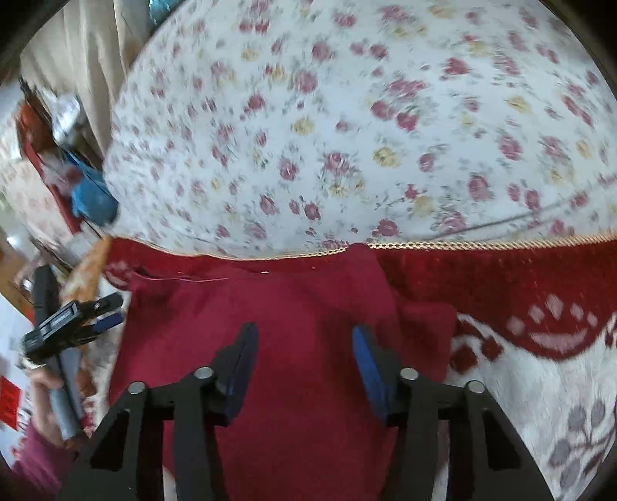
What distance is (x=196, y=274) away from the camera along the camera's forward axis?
15.77 inches

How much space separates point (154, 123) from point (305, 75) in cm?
36.7

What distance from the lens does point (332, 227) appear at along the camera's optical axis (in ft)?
0.944

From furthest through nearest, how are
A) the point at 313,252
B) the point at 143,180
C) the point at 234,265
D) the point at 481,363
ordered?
the point at 143,180 → the point at 234,265 → the point at 313,252 → the point at 481,363

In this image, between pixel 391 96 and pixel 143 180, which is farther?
pixel 143 180

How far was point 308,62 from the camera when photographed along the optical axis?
0.209 metres

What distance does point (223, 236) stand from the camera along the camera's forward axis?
1.265 ft

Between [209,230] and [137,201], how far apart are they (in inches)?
12.51

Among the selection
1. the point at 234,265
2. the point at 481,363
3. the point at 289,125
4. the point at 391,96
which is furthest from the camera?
the point at 234,265

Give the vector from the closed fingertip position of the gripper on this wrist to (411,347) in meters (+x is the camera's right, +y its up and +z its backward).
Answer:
(0.077, -0.024, -0.026)

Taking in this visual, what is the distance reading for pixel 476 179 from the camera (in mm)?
182

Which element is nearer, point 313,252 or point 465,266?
point 465,266

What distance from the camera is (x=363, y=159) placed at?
9.15 inches

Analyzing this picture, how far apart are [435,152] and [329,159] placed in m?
0.117

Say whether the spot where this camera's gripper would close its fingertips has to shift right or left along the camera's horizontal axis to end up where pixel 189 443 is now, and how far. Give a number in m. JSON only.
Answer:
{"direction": "left", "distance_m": 0.033}

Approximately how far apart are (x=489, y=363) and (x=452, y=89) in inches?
10.38

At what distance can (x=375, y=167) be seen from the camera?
0.751 ft

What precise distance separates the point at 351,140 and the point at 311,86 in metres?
0.088

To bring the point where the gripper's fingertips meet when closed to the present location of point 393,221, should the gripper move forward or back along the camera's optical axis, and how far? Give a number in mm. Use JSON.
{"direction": "forward", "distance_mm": 118}

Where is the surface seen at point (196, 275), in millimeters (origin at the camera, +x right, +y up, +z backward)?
(-196, -18, -397)

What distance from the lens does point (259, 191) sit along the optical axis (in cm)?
31.0

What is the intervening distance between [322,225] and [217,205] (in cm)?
18.2

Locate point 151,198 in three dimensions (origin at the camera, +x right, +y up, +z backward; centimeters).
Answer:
(-36.3, 15.8, -45.8)

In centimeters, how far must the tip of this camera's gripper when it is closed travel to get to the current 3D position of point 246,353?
4.2

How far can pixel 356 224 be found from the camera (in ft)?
0.890

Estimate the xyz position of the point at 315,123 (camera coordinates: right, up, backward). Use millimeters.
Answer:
(12, 164, -240)

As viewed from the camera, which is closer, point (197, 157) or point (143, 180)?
point (197, 157)
